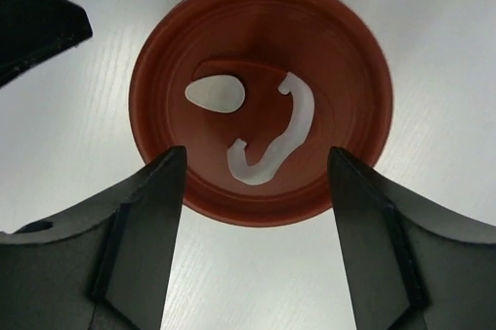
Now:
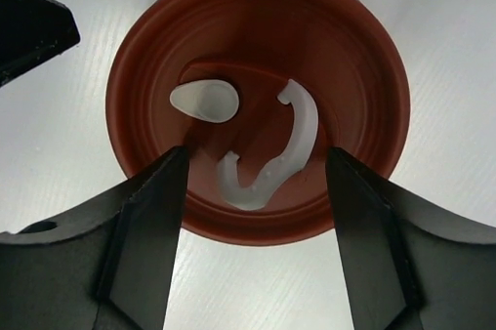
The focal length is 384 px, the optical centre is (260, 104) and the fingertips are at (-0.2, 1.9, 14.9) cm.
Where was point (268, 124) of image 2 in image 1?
[271, 111]
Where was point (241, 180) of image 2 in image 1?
[249, 159]
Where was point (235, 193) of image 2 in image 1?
[244, 171]
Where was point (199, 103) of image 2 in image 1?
[210, 97]
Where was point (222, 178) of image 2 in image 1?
[232, 160]
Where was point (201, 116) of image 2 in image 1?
[212, 108]
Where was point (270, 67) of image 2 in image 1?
[272, 63]
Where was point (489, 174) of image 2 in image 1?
[469, 159]
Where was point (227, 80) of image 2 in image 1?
[234, 75]
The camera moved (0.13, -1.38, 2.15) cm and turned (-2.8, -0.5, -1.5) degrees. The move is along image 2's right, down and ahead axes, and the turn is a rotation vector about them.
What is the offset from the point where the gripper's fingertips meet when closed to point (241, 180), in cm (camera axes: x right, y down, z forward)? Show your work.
Same point in image 1: (249, 159)
Lens distortion: small
Without the rotation = (249, 159) rotated by (2.8, 0.5, 1.5) degrees = (251, 140)
Disparity in y = 140 - 180 = -40 px
Pixels from centre = 140 - 104 = 36 px
Depth = (focal length * move down - pixels from centre * move ahead) / disparity = (384 * (-1.38) - 36 * 2.15) / (-40) = (-529.92 - 77.4) / (-40) = -607.32 / (-40) = 15.2 cm
Right of the camera = (x - centre x) * depth / focal length = (241 - 260) * 15.2 / 384 = -0.8 cm
Down from the camera = (y - centre y) * depth / focal length = (180 - 104) * 15.2 / 384 = 3.0 cm
Offset = (right, down, depth) - fingertips = (-0.8, 3.0, 15.2) - (-0.2, 1.9, 14.9) = (-0.6, 1.1, 0.3) cm
Would the fingertips close on that exact spot? yes
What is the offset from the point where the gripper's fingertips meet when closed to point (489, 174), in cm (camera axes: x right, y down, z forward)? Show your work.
Same point in image 1: (469, 159)
Lens distortion: small
Without the rotation = (469, 159) rotated by (2.8, 0.5, 1.5) degrees = (471, 146)
Disparity in y = 146 - 174 = -28 px
Pixels from centre = 146 - 104 = 42 px
Depth = (focal length * move down - pixels from centre * move ahead) / disparity = (384 * (-1.38) - 42 * 2.15) / (-28) = (-529.92 - 90.3) / (-28) = -620.22 / (-28) = 22.2 cm
Right of the camera: about 13.5 cm
Down from the camera: about 4.1 cm
Offset = (right, down, depth) - fingertips = (13.5, 4.1, 22.2) - (-0.2, 1.9, 14.9) = (13.7, 2.2, 7.3) cm
Would the fingertips close on that exact spot? no
